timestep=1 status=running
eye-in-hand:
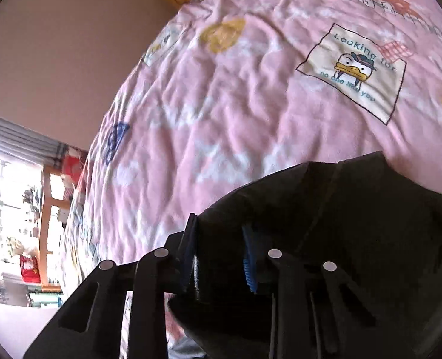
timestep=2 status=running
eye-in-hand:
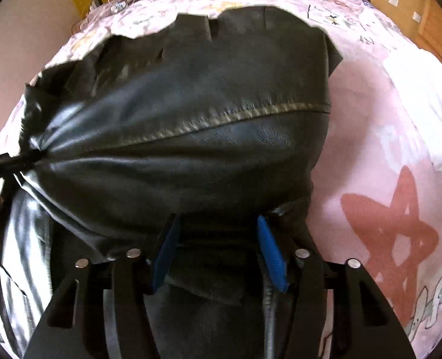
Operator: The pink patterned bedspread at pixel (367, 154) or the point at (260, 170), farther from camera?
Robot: It would be the pink patterned bedspread at pixel (367, 154).
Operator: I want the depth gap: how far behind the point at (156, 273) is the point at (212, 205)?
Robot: About 0.045 m.
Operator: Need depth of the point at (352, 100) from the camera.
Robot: It's about 0.155 m away.
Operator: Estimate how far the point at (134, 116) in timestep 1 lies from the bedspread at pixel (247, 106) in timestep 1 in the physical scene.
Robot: Approximately 0.282 m.
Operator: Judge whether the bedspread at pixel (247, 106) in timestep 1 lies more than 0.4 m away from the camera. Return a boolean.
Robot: False
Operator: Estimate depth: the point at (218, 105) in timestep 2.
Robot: Roughly 0.106 m from the viewpoint.
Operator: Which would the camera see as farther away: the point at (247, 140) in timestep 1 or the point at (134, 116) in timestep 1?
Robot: The point at (134, 116) in timestep 1 is further.
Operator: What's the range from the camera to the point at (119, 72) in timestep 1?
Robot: Somewhere near 0.985 m.
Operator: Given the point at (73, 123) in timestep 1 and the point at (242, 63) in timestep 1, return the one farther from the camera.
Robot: It's the point at (73, 123) in timestep 1.
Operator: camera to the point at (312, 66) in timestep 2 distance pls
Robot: The depth is 0.098 m.
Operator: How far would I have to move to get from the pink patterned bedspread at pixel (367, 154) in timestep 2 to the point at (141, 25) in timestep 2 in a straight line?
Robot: Estimated: 0.542 m.
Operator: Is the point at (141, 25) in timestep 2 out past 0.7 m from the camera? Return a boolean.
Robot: False
